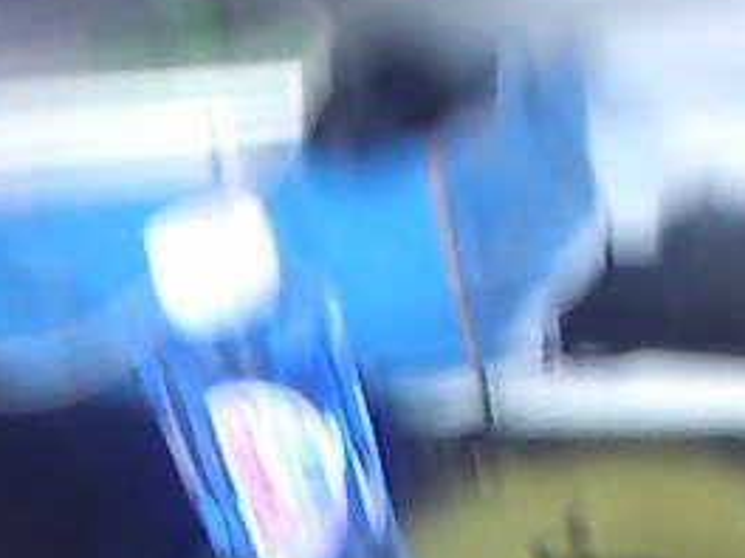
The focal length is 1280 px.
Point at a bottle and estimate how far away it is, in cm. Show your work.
Location: (252, 381)
Endpoints: (204, 527), (379, 471)
Size in pixels = sqrt((379 - 204)^2 + (527 - 471)^2) = 184 px
Physical size: about 5.0 cm
Depth = focal length * physical size / size in pixels = 1280 * 5.0 / 184 = 34.8 cm
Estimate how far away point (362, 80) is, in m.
0.573
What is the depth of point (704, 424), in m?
0.534
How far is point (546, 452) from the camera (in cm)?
53.9
